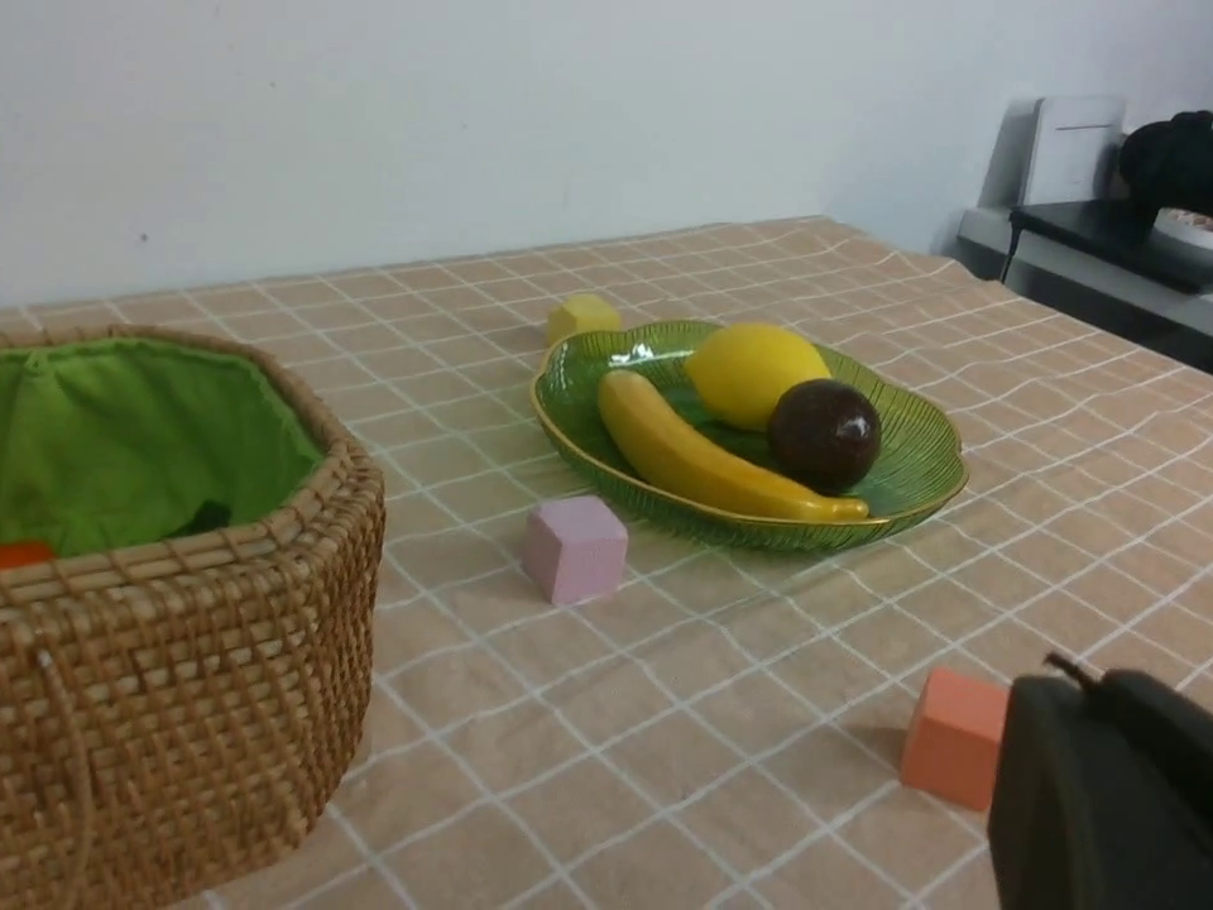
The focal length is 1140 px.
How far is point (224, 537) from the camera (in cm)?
31.7
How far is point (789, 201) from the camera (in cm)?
121.1
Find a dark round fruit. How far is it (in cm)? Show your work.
Pixel: (824, 431)
Edges: (776, 409), (876, 459)
Apparent size = √((876 − 776)² + (459 − 409)²) = 112 px
Physical size ≈ 6.0 cm
Depth = focal length × physical size ÷ apparent size = 1140 × 6.0 ÷ 112 = 61.1 cm
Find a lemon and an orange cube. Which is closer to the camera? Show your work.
Lemon: pixel (751, 362), depth ≈ 66.6 cm
Orange cube: pixel (953, 737), depth ≈ 43.9 cm
Comparison: 43.9 < 66.6
Closer to the camera: orange cube
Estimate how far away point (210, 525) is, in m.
0.43
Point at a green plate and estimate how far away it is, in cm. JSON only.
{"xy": [914, 482], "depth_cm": 64.4}
